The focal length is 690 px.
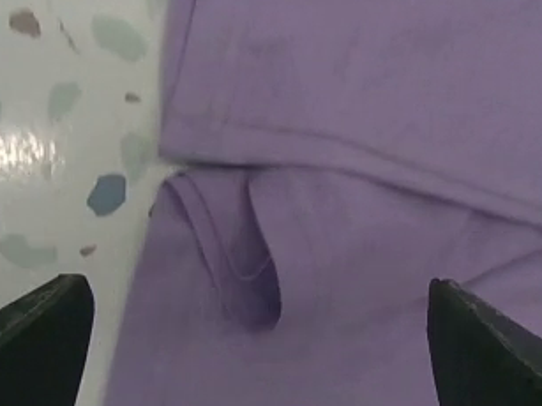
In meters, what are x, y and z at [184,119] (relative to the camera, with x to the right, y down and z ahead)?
(-0.031, -0.030, 0.246)

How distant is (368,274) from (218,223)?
0.193 feet

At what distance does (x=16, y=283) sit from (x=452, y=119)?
0.169 meters

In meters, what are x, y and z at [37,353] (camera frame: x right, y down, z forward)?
(-0.039, 0.025, 0.118)

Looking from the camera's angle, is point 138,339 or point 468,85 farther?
point 468,85

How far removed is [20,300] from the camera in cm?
12.7

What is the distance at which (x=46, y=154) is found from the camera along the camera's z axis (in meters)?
0.238

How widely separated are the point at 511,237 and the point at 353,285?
0.216ft

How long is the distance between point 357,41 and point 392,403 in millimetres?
136

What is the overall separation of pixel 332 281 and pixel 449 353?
124 mm

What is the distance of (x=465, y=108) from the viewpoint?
263 millimetres

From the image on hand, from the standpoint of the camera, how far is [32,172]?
0.779 feet

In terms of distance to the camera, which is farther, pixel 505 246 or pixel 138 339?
pixel 505 246

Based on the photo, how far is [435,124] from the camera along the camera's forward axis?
0.261 metres

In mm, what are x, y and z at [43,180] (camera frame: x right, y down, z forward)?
(-78, -8, 238)

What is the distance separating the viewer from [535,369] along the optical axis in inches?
3.65

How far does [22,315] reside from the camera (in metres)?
0.119

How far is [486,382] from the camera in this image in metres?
0.106

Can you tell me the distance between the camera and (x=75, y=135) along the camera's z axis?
0.240 meters

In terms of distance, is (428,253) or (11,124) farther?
(428,253)

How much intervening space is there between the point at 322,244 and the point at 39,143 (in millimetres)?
105
